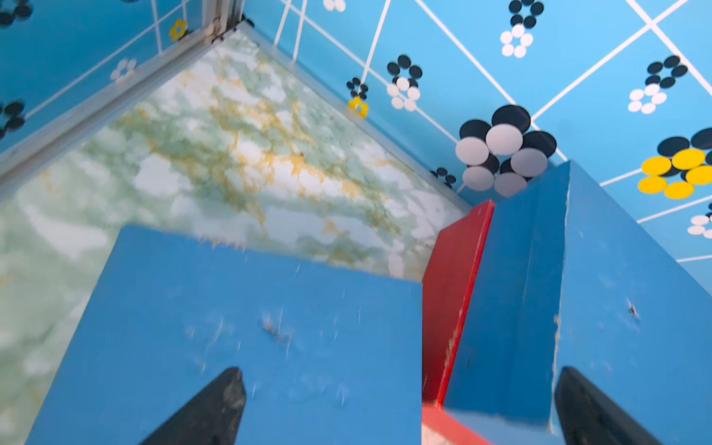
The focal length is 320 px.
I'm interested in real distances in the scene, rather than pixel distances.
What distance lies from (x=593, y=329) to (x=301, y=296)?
23.6cm

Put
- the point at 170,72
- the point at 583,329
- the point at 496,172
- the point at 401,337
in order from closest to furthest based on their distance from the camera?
the point at 583,329, the point at 401,337, the point at 170,72, the point at 496,172

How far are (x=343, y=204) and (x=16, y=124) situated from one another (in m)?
0.340

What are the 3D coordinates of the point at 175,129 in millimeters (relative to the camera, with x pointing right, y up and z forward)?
(-208, 103, 397)

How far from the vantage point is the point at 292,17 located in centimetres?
46.7

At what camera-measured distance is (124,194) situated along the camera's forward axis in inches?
14.02

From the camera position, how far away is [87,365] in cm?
21.8

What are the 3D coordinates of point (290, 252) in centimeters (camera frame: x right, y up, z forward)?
(-7.7, -3.3, 40.8)

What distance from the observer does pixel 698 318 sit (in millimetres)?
323

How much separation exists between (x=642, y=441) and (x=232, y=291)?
0.815 feet

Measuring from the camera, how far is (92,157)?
0.355 metres

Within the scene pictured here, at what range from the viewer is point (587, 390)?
75 mm

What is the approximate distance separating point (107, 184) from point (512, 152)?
20.17 inches

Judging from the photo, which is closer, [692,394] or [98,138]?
[692,394]

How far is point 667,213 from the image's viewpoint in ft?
1.419

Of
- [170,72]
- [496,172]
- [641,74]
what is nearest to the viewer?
[641,74]

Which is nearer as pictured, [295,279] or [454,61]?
[295,279]

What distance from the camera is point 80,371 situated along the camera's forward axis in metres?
0.216

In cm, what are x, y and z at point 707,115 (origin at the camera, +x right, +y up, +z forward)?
(41.3, 11.6, 32.1)

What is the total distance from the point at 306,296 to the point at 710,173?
0.529m

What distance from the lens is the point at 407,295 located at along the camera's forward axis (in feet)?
1.042

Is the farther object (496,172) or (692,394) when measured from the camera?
(496,172)

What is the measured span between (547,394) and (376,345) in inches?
5.45
